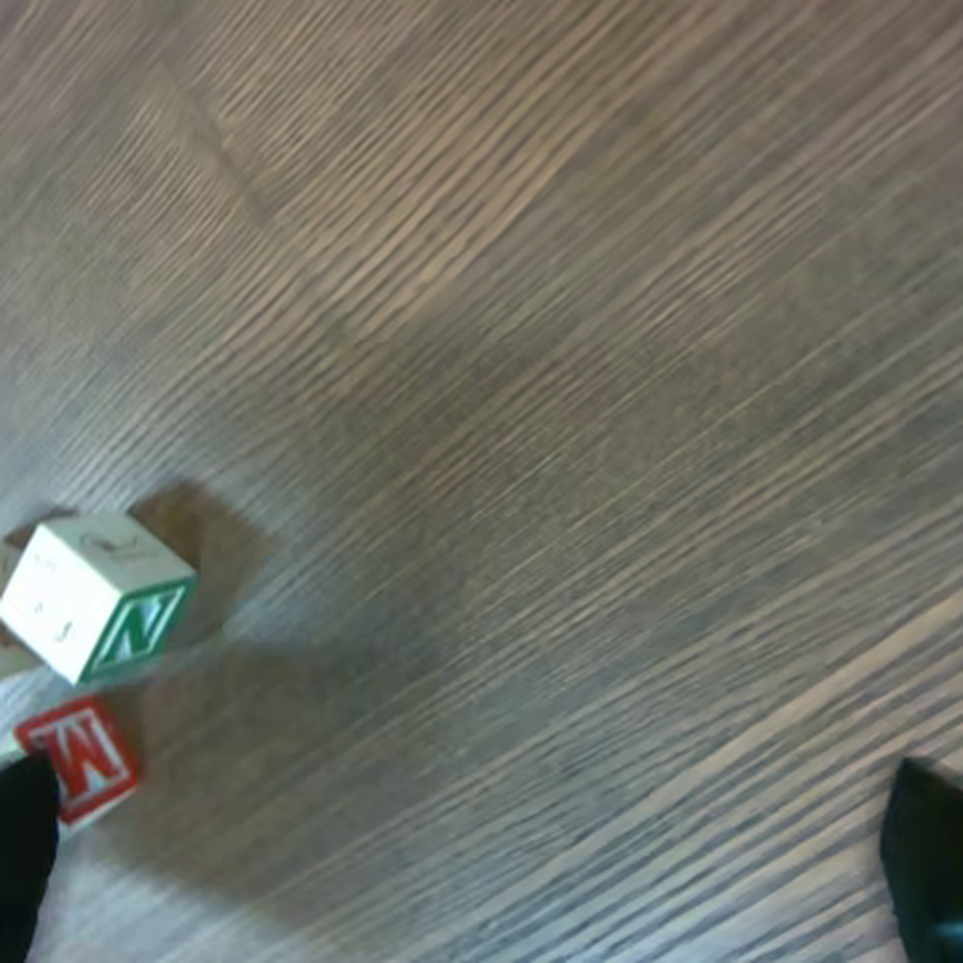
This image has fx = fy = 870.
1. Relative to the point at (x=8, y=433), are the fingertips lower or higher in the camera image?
lower
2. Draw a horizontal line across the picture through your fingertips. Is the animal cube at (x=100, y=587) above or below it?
above
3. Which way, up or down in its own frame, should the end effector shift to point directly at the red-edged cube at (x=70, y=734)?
down
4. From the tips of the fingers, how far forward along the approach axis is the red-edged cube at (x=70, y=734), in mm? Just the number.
115
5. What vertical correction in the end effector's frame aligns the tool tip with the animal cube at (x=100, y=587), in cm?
3.7 down
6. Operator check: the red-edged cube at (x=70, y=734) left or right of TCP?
left
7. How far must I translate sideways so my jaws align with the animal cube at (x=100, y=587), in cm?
8.8 to the left
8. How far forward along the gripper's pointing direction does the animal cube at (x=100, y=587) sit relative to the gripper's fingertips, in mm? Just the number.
104
